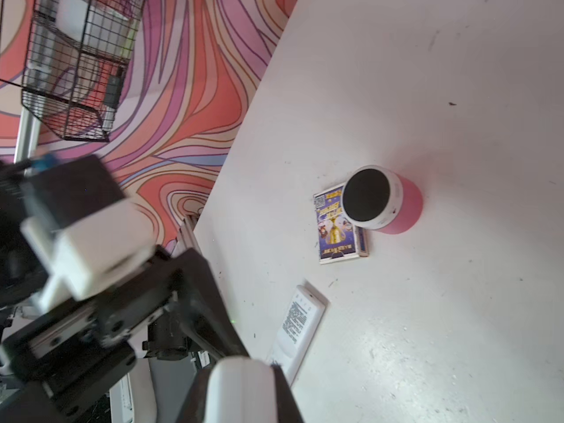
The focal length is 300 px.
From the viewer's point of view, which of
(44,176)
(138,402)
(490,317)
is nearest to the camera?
(44,176)

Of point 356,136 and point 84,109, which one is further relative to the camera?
point 84,109

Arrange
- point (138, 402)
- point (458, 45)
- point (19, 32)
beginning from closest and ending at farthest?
point (458, 45), point (19, 32), point (138, 402)

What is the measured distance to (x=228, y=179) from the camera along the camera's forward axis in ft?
2.090

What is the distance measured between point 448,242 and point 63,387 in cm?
33.3

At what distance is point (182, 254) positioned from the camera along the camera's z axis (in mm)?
192

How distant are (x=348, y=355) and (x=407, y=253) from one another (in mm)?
133

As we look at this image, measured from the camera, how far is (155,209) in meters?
0.717

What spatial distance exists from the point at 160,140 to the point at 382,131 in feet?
1.531

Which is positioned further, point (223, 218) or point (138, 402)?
point (138, 402)

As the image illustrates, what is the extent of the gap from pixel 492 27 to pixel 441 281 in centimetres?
23.6

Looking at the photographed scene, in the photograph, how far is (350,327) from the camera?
37.3 centimetres

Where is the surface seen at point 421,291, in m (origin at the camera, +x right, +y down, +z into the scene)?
(0.136, 0.076, 0.325)

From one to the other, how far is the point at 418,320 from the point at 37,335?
0.322 m

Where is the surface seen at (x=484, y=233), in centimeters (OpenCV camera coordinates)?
(17.7, 1.9, 29.6)

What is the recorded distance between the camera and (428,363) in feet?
1.012

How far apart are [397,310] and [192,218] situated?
569 millimetres

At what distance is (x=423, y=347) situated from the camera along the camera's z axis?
0.314 m

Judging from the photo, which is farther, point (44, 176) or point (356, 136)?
point (356, 136)

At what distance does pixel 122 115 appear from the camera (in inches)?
22.36

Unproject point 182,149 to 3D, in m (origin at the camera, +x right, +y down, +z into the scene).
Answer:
(-0.236, -0.136, 0.669)

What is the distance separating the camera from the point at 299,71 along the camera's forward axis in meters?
0.524

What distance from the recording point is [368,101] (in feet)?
1.351
